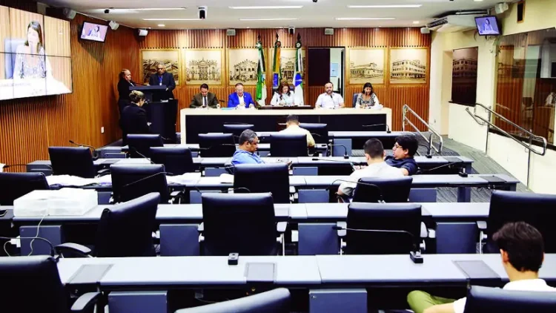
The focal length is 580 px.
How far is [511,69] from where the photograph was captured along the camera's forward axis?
416 inches

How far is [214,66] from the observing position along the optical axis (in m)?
16.0

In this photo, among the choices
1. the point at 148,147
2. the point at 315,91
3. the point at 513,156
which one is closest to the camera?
the point at 148,147

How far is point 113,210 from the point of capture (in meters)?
3.32

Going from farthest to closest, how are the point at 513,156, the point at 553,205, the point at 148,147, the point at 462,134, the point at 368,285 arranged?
1. the point at 462,134
2. the point at 513,156
3. the point at 148,147
4. the point at 553,205
5. the point at 368,285

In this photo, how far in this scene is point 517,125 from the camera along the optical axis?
9.53 metres

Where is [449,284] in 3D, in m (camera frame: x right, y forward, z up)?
(0.87, 2.94, -0.65)

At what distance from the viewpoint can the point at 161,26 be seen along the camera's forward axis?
15094 mm

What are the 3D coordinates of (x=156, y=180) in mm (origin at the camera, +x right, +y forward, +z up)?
(-1053, 5047, -209)

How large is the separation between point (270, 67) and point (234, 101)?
339 cm

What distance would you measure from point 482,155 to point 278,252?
823 cm

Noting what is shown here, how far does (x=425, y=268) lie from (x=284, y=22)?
12.0 metres

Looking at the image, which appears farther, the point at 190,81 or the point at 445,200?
the point at 190,81

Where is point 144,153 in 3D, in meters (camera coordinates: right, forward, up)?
(-1.75, 7.64, 0.03)

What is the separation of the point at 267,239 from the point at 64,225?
1522 mm

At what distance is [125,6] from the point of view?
1052 centimetres

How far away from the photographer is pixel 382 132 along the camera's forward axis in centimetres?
1018

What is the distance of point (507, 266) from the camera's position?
2574 mm

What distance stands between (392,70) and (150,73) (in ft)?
22.0

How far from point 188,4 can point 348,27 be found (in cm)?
648

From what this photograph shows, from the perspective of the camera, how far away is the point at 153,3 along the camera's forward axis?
33.2ft

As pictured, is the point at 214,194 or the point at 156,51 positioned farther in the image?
the point at 156,51

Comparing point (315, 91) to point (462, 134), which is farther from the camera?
point (315, 91)
